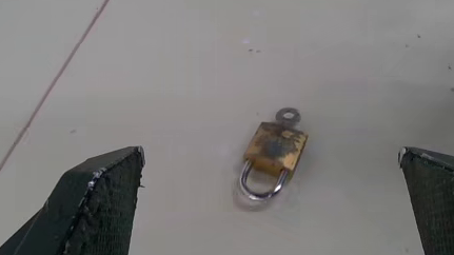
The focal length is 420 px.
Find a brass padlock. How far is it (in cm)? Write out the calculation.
Location: (276, 148)
Edges: (250, 142), (296, 166)
Span in pixels = sqrt((296 - 250)^2 + (166 - 142)^2) = 52 px
Physical span ≈ 2.3 cm
Distance from the camera = focal length * physical span / span in pixels = 420 * 2.3 / 52 = 18.6 cm
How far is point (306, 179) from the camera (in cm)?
17.7
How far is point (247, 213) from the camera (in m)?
0.166
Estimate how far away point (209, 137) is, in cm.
19.3
